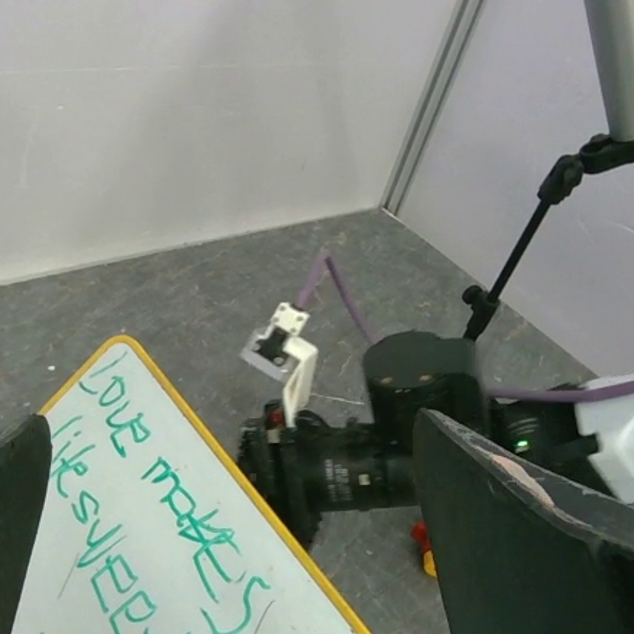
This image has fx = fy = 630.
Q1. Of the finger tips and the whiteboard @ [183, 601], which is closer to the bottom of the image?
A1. The whiteboard @ [183, 601].

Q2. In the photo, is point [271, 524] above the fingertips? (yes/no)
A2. No.

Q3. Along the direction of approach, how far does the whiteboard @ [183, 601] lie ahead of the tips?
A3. 44 mm.

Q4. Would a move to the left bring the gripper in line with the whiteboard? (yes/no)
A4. Yes.

